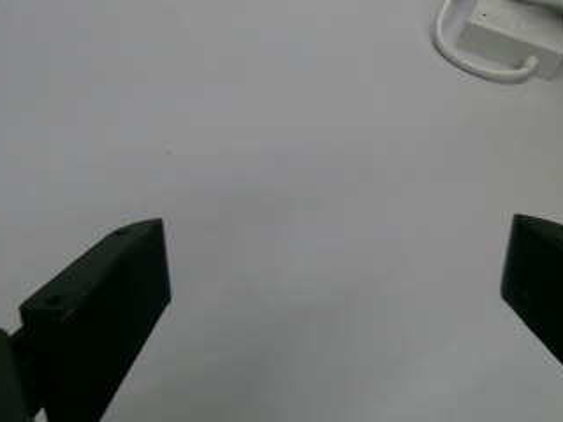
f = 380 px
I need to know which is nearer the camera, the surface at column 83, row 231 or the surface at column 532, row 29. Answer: surface at column 83, row 231
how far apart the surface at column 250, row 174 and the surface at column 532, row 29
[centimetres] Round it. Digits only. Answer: 31
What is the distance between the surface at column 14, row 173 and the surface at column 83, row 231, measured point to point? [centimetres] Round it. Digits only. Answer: 5
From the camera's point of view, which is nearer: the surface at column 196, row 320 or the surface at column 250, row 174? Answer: surface at column 196, row 320
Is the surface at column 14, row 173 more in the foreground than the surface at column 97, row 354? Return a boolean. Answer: False
